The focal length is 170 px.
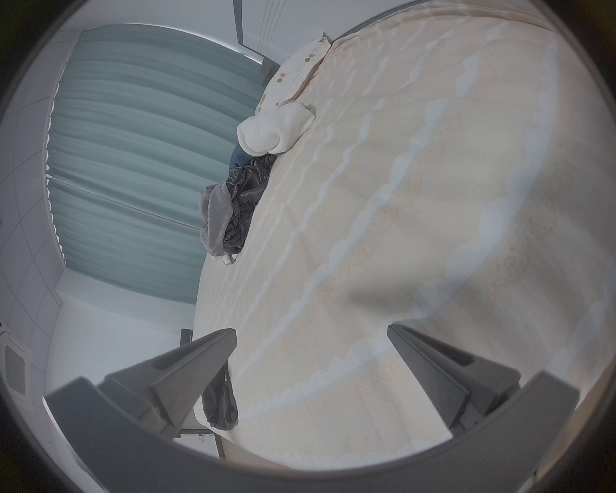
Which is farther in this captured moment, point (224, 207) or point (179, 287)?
point (179, 287)

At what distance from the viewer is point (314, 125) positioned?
0.27 metres

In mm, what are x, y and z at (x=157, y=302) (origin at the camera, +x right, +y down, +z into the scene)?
(-2443, 910, 2056)

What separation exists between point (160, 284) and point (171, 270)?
0.43 metres

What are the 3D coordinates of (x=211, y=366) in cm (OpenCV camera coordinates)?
(-4.6, 5.8, 6.3)

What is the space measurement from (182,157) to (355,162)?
5.600ft

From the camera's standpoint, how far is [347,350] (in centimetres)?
11.1

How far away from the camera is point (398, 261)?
10.0cm

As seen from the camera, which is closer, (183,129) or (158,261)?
(183,129)

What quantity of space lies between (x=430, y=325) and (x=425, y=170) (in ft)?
0.33

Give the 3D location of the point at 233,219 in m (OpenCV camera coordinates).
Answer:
(-0.191, -0.071, 0.405)

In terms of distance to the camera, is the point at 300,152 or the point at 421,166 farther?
the point at 300,152

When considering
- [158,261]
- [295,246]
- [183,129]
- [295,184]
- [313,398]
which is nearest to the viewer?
[313,398]

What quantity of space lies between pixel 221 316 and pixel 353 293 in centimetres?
46.6

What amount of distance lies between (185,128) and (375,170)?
1.69m

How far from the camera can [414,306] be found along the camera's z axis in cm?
8.4

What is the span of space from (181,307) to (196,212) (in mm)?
1834

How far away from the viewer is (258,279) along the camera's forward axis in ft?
0.92

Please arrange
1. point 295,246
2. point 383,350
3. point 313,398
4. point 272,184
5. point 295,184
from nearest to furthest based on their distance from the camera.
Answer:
1. point 383,350
2. point 313,398
3. point 295,246
4. point 295,184
5. point 272,184

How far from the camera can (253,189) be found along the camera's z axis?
1.301ft

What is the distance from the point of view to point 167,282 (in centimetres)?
200.8

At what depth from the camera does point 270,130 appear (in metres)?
0.29

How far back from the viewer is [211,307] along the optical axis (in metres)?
0.61
